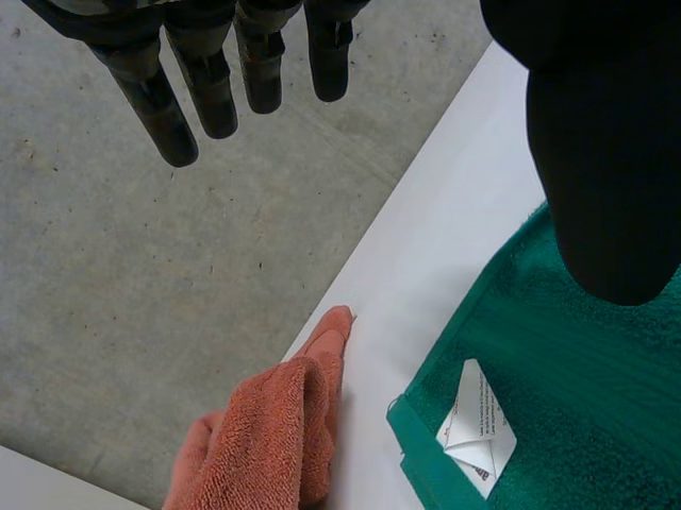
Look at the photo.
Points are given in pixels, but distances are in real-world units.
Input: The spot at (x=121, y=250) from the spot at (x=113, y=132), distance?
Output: roughly 148 millimeters
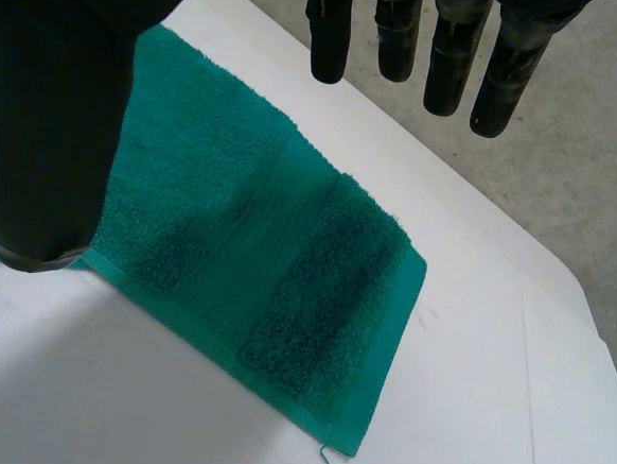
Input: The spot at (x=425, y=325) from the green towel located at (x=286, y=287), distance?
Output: roughly 109 millimeters
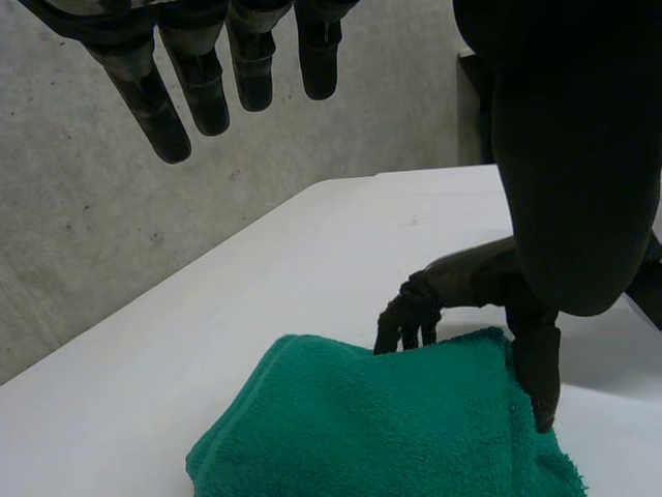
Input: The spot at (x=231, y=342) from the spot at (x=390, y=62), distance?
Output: roughly 1072 millimeters
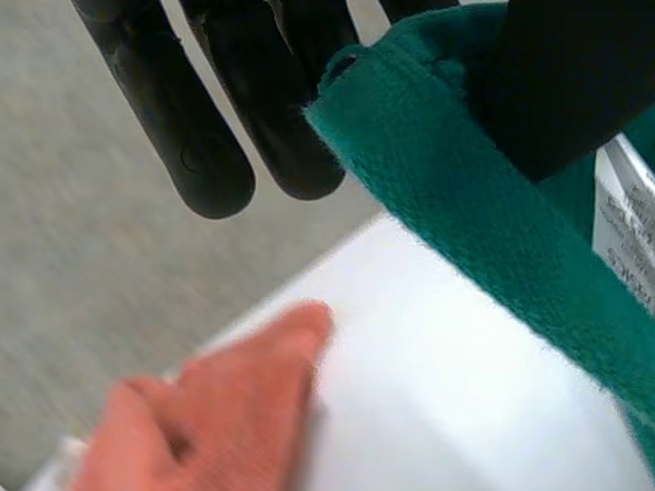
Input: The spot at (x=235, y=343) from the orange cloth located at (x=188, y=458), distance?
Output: roughly 319 millimeters
